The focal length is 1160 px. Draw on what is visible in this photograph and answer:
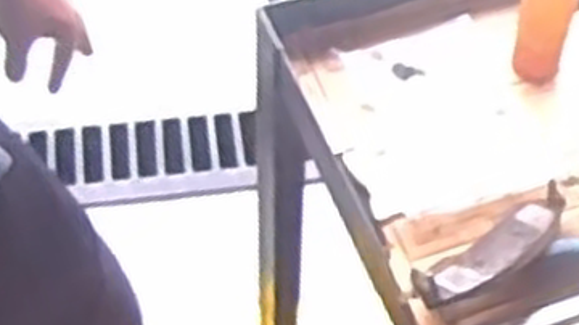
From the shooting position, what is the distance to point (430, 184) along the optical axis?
2.885ft

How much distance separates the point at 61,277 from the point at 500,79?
1.228 ft

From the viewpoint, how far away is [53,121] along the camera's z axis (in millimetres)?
1970

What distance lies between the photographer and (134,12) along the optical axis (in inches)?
79.81

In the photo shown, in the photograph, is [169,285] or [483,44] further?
[169,285]

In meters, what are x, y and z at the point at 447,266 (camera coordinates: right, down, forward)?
(0.110, 0.072, 0.805)

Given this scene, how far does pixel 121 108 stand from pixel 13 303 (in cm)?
119.8

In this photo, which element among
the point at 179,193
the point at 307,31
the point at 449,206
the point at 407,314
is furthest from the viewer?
the point at 179,193

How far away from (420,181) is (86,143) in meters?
1.121

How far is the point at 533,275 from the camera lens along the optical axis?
81.4 centimetres

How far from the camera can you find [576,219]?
847 mm

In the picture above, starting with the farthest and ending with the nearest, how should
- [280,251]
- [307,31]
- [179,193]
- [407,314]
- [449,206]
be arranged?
[179,193], [280,251], [307,31], [449,206], [407,314]

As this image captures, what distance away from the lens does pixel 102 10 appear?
6.576 feet

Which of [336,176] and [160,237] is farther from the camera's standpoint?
[160,237]

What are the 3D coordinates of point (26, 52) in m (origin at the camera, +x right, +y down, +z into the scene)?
(-0.220, -0.093, 1.016)

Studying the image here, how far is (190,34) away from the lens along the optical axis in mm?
2053

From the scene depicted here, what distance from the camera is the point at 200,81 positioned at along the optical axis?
6.754 ft

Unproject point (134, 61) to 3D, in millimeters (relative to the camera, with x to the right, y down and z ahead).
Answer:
(-261, -172, 2026)

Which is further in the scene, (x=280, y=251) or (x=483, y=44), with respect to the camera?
(x=280, y=251)

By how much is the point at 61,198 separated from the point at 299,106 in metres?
0.190

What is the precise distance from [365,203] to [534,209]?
0.413 ft

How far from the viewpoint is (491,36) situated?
3.195ft

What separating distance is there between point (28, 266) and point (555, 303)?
0.372 metres
